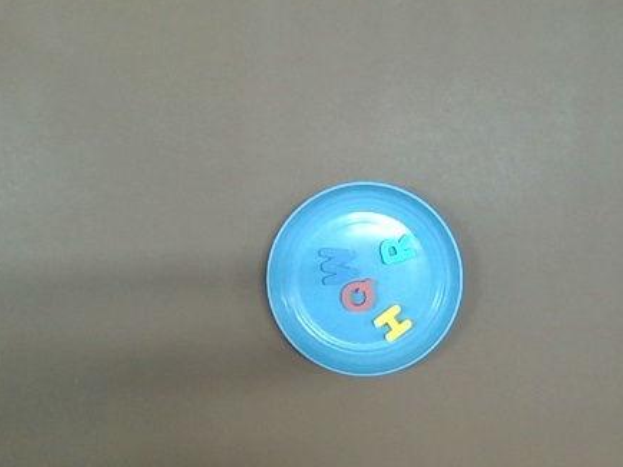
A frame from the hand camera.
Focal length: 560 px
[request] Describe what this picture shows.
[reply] A round blue dish holding four colourful letter shapes sits on a plain brownish surface.
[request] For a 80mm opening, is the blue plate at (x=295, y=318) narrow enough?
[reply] Nope.
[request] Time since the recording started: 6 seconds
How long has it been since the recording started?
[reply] It has been 6 seconds since the recording started.
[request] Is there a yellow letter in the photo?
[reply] Yes, there is a yellow letter in the photo.
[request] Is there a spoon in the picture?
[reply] No, there is no spoon in the picture.
